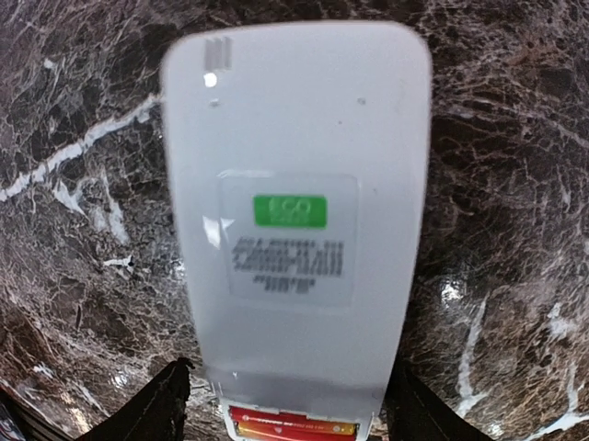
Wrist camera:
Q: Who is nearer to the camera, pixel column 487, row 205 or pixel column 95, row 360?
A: pixel column 487, row 205
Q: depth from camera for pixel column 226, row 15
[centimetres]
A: approximately 7.5 centimetres
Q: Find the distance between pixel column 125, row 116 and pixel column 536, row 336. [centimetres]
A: approximately 15.8 centimetres
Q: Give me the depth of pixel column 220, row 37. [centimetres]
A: approximately 5.9 centimetres
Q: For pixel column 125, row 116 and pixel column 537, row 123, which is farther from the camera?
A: pixel column 125, row 116
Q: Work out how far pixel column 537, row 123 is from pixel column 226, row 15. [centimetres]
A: approximately 9.3 centimetres
